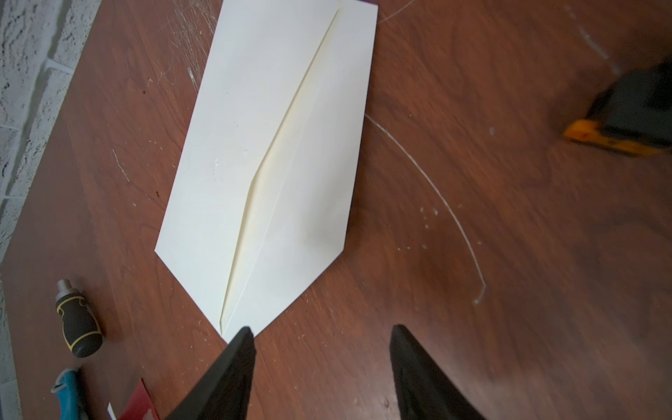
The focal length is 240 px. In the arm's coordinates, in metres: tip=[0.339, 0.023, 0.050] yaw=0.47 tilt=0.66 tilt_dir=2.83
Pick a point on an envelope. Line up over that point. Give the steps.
Envelope: at (277, 145)
Going straight down, the gripper lands at: (355, 300)
Gap right in the image ~ -0.052 m
Gap up in the image ~ 0.085 m
Image right, in the arm's axes = (cos(yaw), sin(yaw)) = (cos(0.47), sin(0.47)) = (0.892, 0.453)
Image up, in the arm's axes = (-sin(yaw), cos(yaw)) = (-0.453, 0.892)
Move = gap right * image right + gap up * image up = -0.052 * (0.892, 0.453) + 0.085 * (-0.453, 0.892) = (-0.085, 0.052) m
Target = tip + move = (0.339, 0.023) + (-0.085, 0.052) = (0.254, 0.075) m
Distance to move = sqrt((-0.085)**2 + 0.052**2) = 0.100 m
Lined up to begin with (within 0.02 m)? 0.100 >= 0.02, so no
